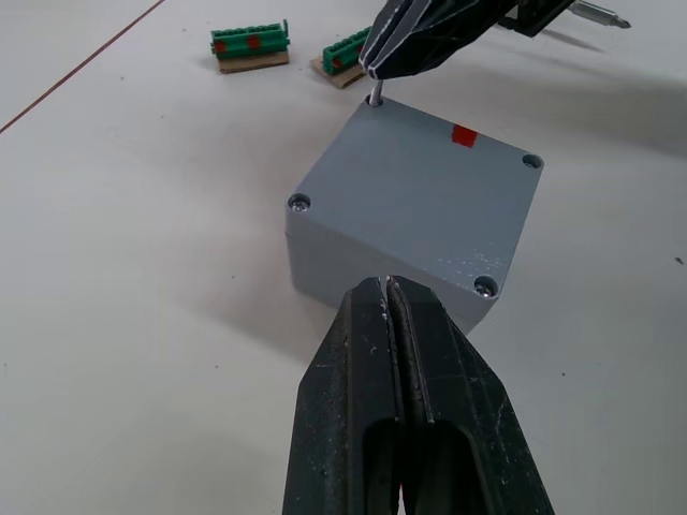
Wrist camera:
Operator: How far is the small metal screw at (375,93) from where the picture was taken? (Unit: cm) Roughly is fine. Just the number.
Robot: 17
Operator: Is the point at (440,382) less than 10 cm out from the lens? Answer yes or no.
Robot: Yes
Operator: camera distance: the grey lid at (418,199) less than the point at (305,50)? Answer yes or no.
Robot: Yes
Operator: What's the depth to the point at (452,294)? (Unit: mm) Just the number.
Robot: 132
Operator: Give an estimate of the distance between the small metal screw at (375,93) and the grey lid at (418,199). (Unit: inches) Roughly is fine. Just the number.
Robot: 2
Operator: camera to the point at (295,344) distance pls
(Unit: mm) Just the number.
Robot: 175
